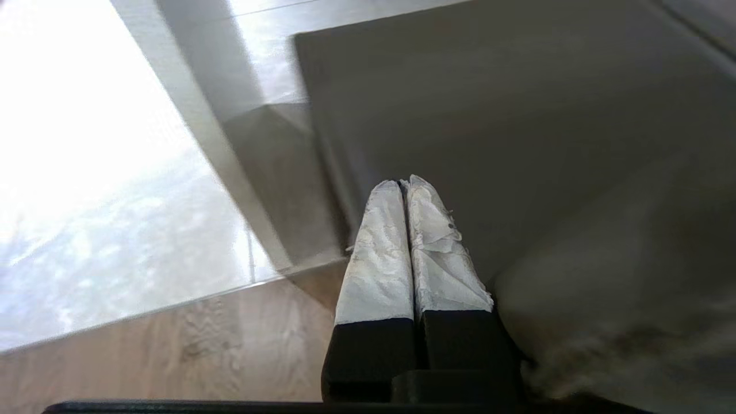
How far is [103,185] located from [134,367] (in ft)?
1.847

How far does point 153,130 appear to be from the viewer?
1194mm

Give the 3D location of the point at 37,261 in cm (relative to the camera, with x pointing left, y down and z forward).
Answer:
(85.2, 12.7, 94.5)

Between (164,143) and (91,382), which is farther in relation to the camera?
(164,143)

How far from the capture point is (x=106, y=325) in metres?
0.852

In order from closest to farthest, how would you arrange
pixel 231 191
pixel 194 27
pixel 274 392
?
pixel 194 27, pixel 231 191, pixel 274 392

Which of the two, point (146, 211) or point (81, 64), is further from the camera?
point (81, 64)

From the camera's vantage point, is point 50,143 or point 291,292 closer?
point 291,292

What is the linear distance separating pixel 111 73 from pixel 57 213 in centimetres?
62.9

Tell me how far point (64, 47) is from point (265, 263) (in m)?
1.360

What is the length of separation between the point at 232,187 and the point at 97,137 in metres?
0.885

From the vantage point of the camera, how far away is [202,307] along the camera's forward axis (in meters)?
0.863

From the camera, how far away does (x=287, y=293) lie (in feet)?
2.874

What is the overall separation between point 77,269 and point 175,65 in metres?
0.787

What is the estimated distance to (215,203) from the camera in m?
1.024

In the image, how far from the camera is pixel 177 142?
1.160 m

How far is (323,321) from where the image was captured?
83.7cm

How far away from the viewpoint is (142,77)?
1.344m

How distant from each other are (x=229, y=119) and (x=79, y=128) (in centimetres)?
98.0

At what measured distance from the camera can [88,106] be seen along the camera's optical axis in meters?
1.271

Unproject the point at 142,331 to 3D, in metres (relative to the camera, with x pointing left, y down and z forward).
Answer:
(0.516, 0.270, 0.841)

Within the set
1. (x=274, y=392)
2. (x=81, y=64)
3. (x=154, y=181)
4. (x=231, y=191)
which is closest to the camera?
(x=231, y=191)

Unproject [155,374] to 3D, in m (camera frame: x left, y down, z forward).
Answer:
(0.457, 0.347, 0.791)
